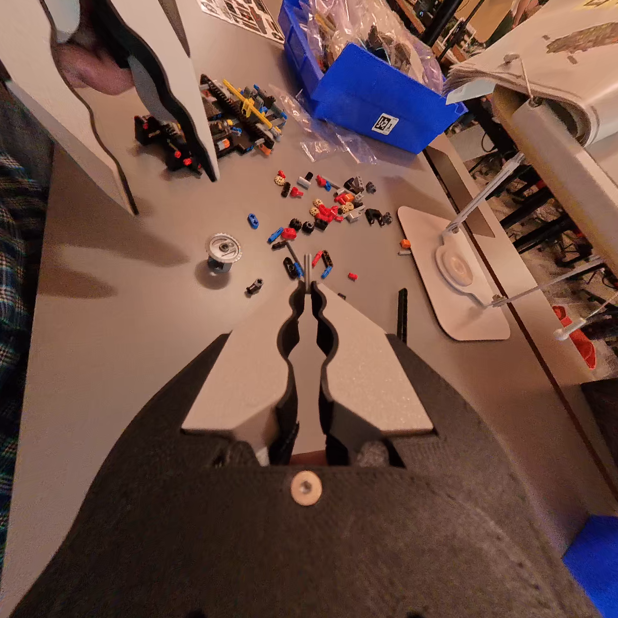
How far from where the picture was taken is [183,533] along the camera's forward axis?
4.3 cm

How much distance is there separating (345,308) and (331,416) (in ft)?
0.159

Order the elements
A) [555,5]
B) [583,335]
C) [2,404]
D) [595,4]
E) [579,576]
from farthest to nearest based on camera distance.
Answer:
[583,335] > [555,5] > [595,4] > [579,576] > [2,404]

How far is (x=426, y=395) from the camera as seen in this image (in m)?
0.072

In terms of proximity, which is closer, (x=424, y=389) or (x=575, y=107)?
(x=424, y=389)

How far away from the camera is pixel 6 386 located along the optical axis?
147 millimetres

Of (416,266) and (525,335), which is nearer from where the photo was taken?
(416,266)

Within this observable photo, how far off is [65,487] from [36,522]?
0.015 m

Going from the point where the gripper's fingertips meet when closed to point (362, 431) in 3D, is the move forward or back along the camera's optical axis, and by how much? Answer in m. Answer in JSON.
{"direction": "back", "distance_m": 0.086}

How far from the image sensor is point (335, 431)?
0.075 meters

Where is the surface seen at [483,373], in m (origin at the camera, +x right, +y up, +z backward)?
(0.222, -0.083, -0.331)

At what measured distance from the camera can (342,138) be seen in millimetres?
397

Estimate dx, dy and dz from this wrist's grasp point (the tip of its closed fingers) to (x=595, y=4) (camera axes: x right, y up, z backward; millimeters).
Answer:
(314, 319, -132)

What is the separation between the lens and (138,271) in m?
0.193

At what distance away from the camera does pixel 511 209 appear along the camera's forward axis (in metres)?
3.340

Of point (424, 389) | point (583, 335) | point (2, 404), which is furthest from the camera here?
point (583, 335)

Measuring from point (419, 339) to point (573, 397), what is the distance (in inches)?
12.71

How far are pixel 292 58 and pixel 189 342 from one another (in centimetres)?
49.9

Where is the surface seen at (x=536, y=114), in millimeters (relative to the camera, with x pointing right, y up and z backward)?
(228, 195, -261)

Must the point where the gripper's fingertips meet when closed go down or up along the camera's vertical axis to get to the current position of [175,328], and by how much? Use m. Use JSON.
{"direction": "down", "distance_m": 0.029}

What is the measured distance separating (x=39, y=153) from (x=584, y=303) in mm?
4404

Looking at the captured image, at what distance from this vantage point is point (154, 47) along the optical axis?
0.141m

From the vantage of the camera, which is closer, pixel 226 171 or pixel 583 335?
pixel 226 171

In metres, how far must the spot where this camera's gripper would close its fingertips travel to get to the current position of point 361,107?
0.408

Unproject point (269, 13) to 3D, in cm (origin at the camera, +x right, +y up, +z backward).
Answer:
(-7.6, 57.6, -50.4)

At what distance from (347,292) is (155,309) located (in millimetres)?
182

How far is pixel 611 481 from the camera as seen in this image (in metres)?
0.358
